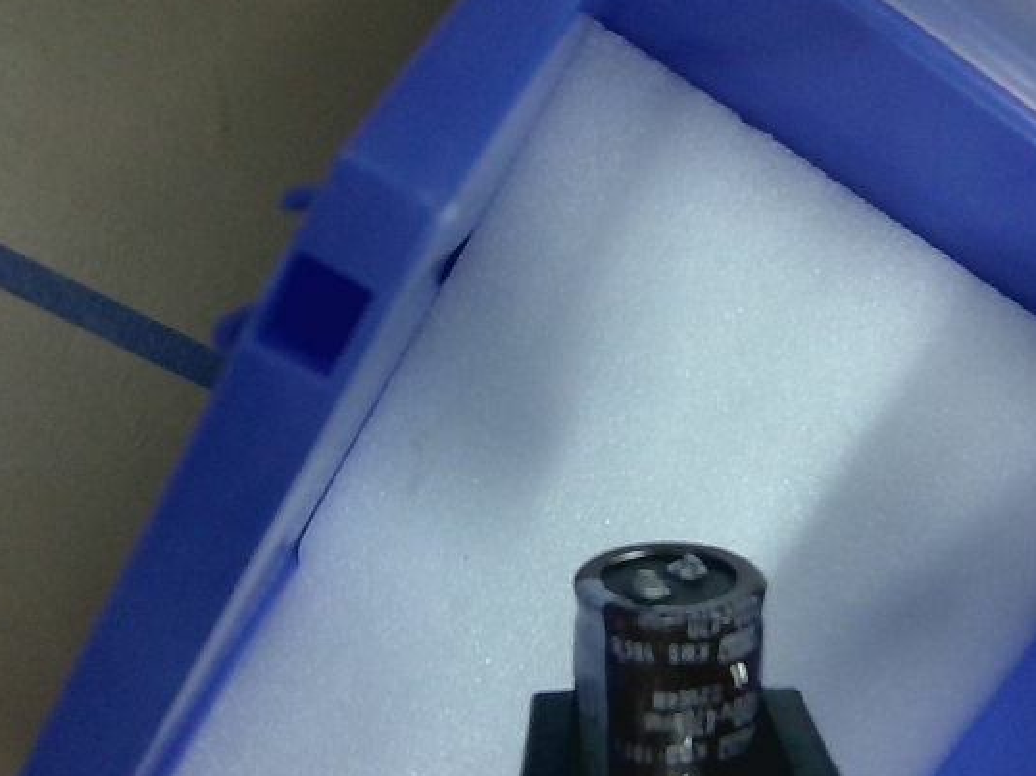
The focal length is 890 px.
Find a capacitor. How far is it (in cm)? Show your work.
Pixel: (667, 611)
Edges: (579, 708), (758, 708)
Size in pixels = 758 − 579 = 179 px
Physical size ≈ 2.7 cm
Depth = focal length × physical size ÷ size in pixels = 890 × 2.7 ÷ 179 = 13.4 cm
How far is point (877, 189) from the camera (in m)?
0.226
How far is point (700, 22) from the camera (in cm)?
19.5
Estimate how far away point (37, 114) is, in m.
0.216
